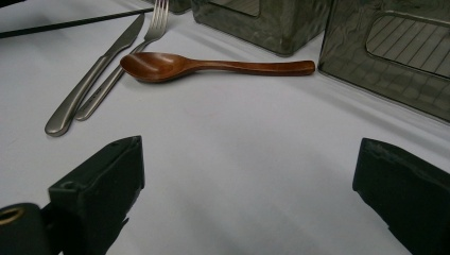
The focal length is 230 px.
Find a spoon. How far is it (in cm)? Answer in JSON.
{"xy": [152, 66], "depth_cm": 21.7}
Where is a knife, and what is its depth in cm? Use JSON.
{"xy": [56, 126], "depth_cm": 19.1}
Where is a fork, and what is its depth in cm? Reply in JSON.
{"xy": [158, 23], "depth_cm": 29.7}
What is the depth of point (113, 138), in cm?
18.2
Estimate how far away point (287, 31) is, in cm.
21.0
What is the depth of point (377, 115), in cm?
16.9
